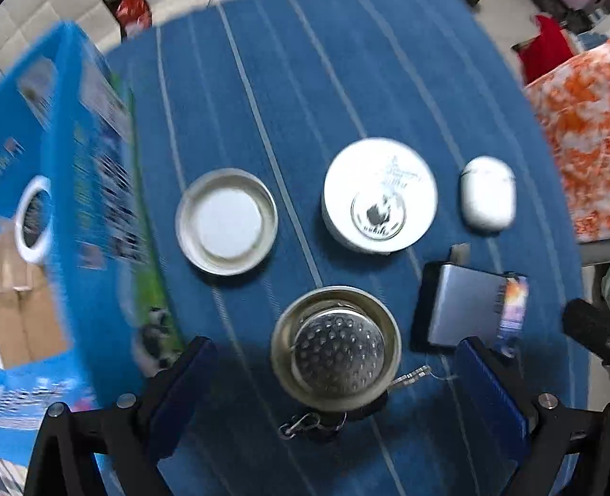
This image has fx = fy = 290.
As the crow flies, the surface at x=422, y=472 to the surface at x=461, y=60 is 0.371 m.
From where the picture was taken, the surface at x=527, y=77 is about 0.941 m away.
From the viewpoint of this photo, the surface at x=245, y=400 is 0.182 m away.
